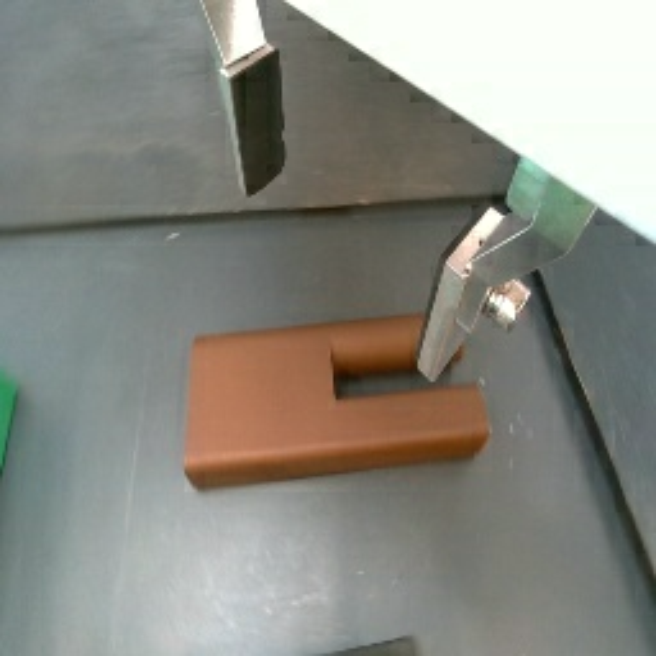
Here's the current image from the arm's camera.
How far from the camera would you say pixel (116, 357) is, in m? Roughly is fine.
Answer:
Around 0.24 m.
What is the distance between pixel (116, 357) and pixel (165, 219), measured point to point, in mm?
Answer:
Estimated: 84 mm.
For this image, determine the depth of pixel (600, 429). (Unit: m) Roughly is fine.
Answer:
Estimated at 0.21 m.
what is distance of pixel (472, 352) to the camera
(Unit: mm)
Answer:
The depth is 242 mm.
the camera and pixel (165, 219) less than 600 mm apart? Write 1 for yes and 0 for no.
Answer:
1
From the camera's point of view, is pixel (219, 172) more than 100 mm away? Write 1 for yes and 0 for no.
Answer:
1
